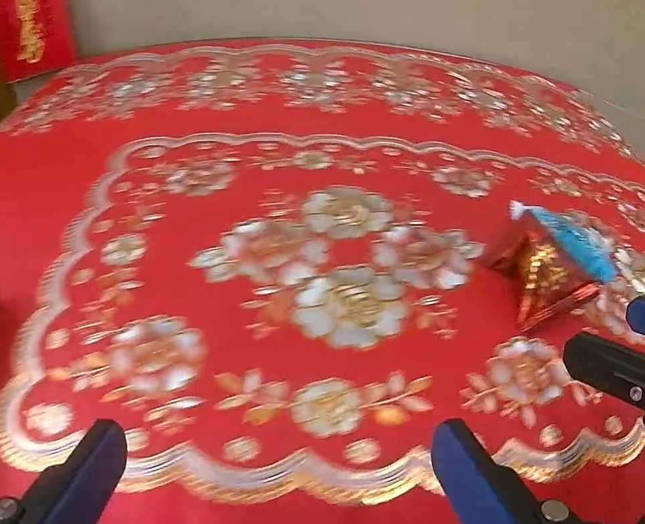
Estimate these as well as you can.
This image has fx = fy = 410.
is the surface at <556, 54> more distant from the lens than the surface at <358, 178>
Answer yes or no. yes
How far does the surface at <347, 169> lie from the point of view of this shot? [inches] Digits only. 12.0
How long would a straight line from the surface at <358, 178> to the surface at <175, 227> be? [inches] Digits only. 5.3
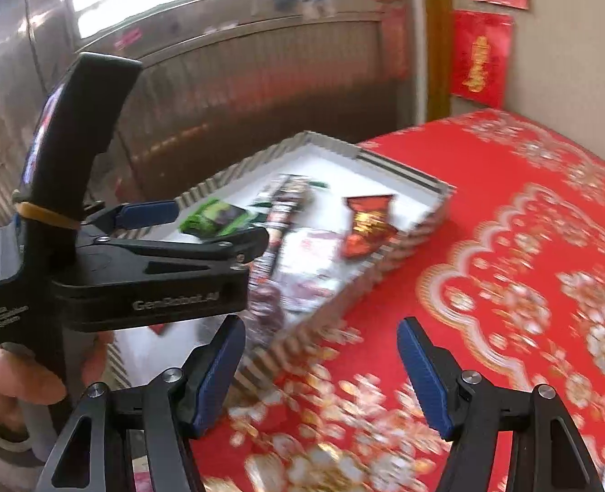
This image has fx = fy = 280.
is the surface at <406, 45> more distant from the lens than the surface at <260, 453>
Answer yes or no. yes
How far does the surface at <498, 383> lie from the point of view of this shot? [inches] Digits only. 5.4
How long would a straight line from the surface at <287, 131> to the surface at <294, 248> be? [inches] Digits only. 16.3
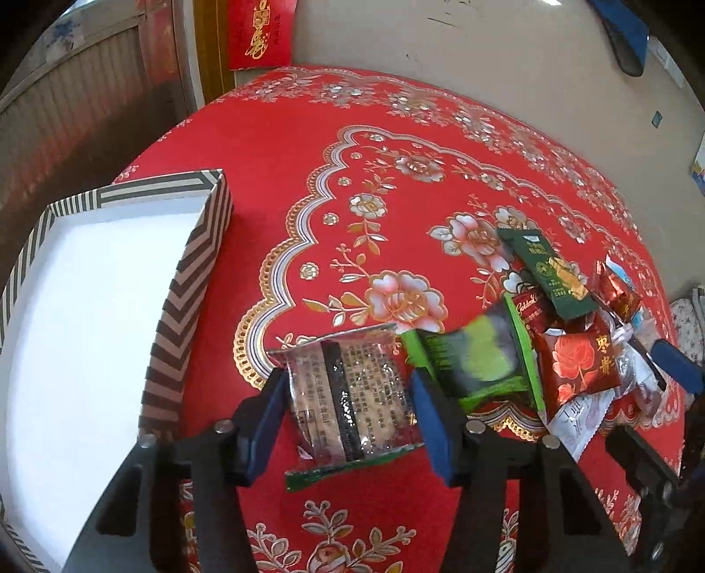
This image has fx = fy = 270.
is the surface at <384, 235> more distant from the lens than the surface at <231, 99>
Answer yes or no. no
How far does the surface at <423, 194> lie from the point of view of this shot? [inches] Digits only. 8.0
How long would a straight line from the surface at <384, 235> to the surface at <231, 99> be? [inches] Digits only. 13.2
